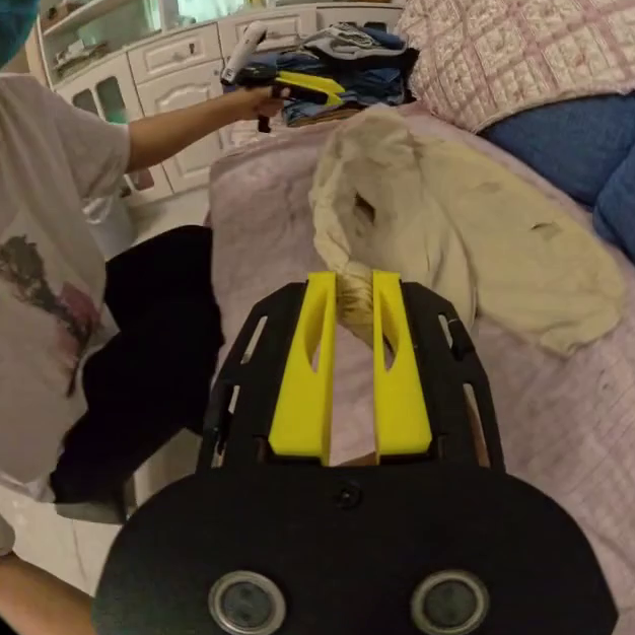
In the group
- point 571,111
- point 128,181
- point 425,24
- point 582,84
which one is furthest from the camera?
point 128,181

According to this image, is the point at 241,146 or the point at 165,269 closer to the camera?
the point at 165,269

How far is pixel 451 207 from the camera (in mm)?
497

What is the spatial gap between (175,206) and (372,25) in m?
1.788

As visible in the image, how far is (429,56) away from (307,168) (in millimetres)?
673

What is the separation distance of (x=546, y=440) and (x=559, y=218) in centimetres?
46.8

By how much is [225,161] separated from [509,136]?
0.865m

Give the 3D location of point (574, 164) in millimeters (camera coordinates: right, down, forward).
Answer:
(570, -333, 405)

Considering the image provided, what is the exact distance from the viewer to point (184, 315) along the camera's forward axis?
0.451m

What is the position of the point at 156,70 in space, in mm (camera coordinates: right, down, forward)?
(-1043, -1373, 1162)

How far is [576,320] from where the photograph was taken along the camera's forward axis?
31.1 centimetres

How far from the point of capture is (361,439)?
31.3 cm

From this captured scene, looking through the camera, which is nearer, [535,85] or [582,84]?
[582,84]

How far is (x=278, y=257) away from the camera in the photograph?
0.522m

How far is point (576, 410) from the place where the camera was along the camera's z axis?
0.828 feet

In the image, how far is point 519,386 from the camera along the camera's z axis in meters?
0.293

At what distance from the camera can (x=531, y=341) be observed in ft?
1.051

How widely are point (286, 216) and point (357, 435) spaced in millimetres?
455

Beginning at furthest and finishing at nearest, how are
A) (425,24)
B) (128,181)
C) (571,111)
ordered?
(128,181), (425,24), (571,111)

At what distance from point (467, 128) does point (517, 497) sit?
3.173 feet

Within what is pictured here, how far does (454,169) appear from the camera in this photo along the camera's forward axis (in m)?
0.553

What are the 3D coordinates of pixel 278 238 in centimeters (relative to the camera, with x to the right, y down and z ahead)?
(-8.0, -15.2, 55.0)
